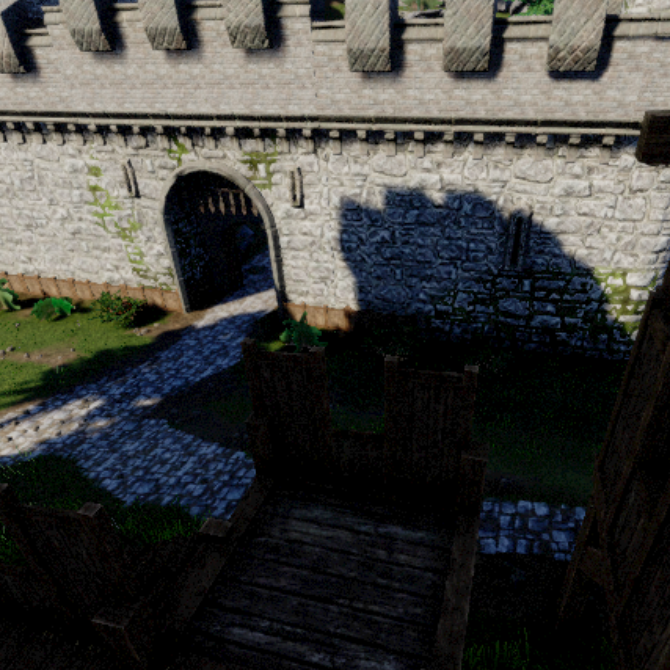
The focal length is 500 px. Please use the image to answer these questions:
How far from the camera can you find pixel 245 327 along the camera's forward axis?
2318cm

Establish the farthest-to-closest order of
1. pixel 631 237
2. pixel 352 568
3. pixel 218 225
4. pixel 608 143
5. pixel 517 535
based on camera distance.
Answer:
pixel 218 225 > pixel 631 237 > pixel 608 143 > pixel 517 535 > pixel 352 568

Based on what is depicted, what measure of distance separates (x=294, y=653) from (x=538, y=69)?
54.3ft

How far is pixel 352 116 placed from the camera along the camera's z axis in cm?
1780

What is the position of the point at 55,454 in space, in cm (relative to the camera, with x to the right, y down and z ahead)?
(-862, 383, 1619)

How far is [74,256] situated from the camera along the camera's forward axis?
84.3 ft

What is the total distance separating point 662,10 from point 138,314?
83.1 feet

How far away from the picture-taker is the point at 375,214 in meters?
19.6

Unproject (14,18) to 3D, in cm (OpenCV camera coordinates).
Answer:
(-1134, -1119, 2052)

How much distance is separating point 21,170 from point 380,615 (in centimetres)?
2568

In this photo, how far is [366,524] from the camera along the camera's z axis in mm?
6599

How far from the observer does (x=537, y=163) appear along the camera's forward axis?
16.9 m

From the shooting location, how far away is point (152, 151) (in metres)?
21.6

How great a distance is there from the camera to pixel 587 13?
14.0 m

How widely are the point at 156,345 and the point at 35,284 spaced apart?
9.55m

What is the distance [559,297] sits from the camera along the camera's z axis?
61.0ft

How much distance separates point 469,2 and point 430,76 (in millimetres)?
2172

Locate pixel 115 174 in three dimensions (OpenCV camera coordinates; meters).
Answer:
(-9.01, -6.48, 22.72)

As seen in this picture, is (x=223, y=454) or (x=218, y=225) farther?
(x=218, y=225)

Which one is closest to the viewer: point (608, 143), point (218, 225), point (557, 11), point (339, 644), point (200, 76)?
point (339, 644)

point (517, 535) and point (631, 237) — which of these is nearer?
point (517, 535)

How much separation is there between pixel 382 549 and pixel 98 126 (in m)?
21.3

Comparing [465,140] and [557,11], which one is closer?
[557,11]
